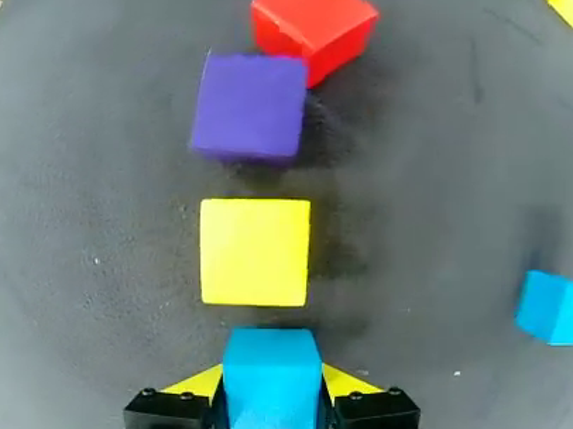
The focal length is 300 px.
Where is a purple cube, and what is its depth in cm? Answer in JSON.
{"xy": [249, 106], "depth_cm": 7.3}
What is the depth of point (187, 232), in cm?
11.0
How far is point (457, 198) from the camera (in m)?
0.106
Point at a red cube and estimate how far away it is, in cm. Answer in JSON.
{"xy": [314, 17], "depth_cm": 6.7}
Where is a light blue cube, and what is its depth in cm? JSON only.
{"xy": [273, 385], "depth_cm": 8.5}
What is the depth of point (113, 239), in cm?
11.1
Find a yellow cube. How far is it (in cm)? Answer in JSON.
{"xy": [254, 253], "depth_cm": 8.0}
